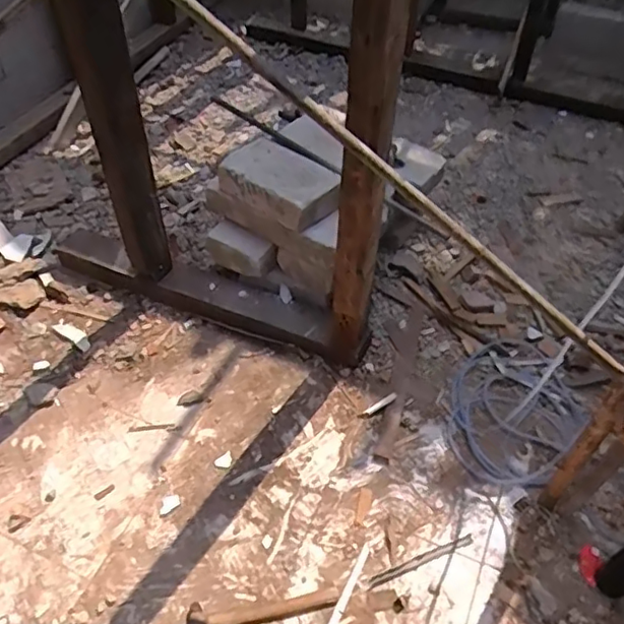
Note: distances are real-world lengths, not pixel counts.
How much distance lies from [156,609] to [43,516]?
0.357m

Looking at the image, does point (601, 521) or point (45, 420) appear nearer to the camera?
point (601, 521)

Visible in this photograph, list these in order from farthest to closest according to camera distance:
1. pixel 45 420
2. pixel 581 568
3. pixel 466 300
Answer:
pixel 466 300 → pixel 45 420 → pixel 581 568

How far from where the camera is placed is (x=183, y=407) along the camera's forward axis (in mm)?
1615

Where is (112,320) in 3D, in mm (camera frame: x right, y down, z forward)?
(-595, 26, 1813)

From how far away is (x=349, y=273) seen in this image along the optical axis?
1462mm

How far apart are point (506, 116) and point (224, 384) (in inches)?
72.21

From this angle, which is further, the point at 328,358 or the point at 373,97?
the point at 328,358

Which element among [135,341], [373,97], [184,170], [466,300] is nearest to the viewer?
[373,97]

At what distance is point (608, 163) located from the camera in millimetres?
2476

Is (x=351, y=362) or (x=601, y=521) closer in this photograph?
(x=601, y=521)

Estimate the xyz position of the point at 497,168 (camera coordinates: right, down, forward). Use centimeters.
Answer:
(73.9, -57.3, 242.2)

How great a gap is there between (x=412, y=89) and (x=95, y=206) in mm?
1521

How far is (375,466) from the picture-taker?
59.55 inches

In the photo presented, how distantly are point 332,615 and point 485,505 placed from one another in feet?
1.438

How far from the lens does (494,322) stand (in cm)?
183.0

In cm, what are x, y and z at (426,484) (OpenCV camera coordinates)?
(27.8, 41.9, 148.0)

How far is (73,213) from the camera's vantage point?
6.823ft

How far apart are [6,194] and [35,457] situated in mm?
964

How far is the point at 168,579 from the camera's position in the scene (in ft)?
4.391

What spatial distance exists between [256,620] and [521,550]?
1.983 feet

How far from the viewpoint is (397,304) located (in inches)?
74.50

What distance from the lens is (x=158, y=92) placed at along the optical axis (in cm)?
273.6
